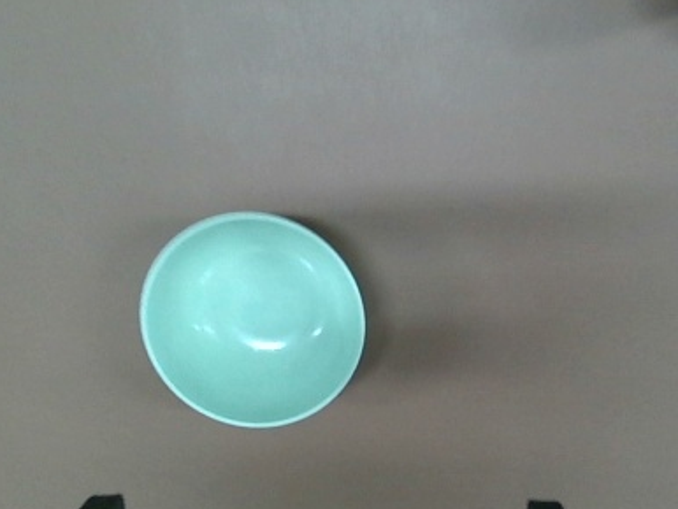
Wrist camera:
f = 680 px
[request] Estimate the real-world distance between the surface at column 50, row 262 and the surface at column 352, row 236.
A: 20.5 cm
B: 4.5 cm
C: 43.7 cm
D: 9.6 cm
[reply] A
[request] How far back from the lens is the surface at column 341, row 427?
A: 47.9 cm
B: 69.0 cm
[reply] A
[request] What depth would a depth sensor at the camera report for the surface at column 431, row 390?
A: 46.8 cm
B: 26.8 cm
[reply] A
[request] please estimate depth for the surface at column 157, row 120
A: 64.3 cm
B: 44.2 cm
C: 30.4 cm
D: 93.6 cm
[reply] B
